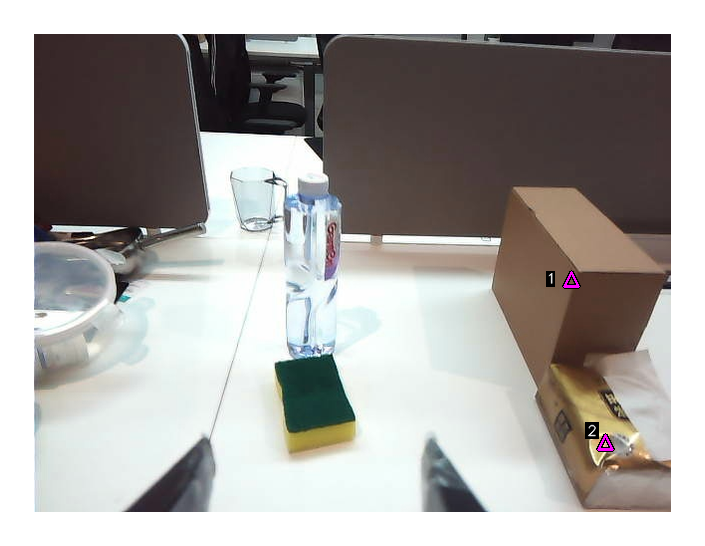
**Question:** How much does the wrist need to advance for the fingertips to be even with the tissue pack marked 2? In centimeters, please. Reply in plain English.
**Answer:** Looking down the gripper's axis, the fingertips are behind the tissue pack marked 2 by 22.3 cm.

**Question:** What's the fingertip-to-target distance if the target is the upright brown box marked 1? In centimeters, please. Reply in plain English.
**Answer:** The distance separating the upright brown box marked 1 from the fingertips is 43.0 cm.

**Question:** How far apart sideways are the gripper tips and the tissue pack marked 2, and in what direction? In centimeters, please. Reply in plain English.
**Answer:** The left/right gap between the gripper fingers and the tissue pack marked 2 measures 22.8 cm to the right.

